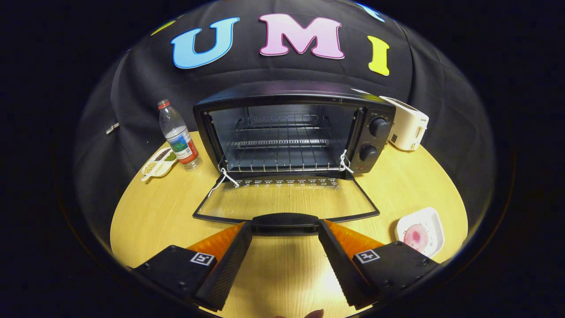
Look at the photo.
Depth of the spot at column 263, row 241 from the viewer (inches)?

8.1 in

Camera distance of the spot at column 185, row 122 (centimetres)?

54.8 cm

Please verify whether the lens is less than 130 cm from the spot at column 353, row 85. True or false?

true

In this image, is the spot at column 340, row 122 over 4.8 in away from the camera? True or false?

true

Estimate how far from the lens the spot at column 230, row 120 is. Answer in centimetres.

30.1 cm

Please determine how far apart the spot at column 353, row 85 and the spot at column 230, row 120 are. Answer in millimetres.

587 mm

